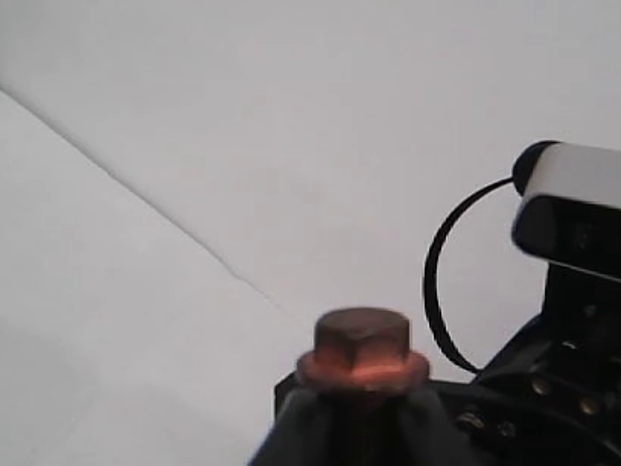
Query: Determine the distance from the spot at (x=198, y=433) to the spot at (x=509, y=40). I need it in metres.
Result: As the crow flies, the spot at (x=198, y=433) to the spot at (x=509, y=40) is 0.381 m.
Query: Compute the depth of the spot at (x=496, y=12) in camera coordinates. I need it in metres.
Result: Along the camera's viewing axis, the spot at (x=496, y=12) is 0.572 m out.
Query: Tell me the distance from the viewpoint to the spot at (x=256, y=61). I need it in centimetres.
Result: The spot at (x=256, y=61) sits 64.5 cm from the camera.
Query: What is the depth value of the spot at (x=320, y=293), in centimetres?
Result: Seen from the camera, the spot at (x=320, y=293) lies at a depth of 70.5 cm.
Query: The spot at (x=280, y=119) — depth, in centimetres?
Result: From the viewpoint of this photo, the spot at (x=280, y=119) is 65.6 cm away.
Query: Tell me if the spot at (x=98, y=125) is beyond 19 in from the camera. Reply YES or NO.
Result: YES.
